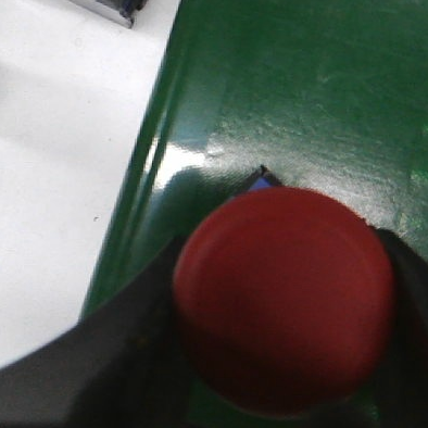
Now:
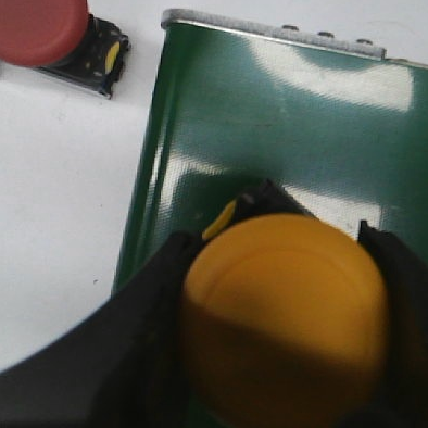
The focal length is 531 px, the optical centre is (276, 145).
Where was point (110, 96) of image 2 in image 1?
[131, 23]
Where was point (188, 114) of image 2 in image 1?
[215, 28]
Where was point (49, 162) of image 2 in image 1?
[59, 86]
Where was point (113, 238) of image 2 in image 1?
[118, 173]
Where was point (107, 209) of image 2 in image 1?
[115, 142]
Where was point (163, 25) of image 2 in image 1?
out of view
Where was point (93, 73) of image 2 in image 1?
out of view
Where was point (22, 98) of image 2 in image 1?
[38, 16]
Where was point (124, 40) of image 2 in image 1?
out of view
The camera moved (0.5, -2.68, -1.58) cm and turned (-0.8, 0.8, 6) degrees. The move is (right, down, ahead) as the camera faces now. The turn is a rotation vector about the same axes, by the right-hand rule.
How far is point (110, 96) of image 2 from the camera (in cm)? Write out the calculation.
In image 1: (131, 23)
Lens distortion: small
Without the rotation = (131, 23) rotated by (0.8, -0.8, -6) degrees = (110, 31)
Shift in y = 31 - 96 = -65 px
Pixels from centre = 31 - 145 = -114 px
Depth = (focal length * move down - pixels from centre * move ahead) / shift = (531 * (-2.68) - (-114) * (-1.58)) / (-65) = (-1423.08 - 180.12) / (-65) = -1603.2 / (-65) = 24.7 cm
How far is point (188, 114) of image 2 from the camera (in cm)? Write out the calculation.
In image 1: (215, 28)
Lens distortion: small
Without the rotation = (215, 28) rotated by (0.8, -0.8, -6) degrees = (195, 27)
Shift in y = 27 - 114 = -87 px
Pixels from centre = 27 - 145 = -118 px
Depth = (focal length * move down - pixels from centre * move ahead) / shift = (531 * (-2.68) - (-118) * (-1.58)) / (-87) = (-1423.08 - 186.44) / (-87) = -1609.52 / (-87) = 18.5 cm
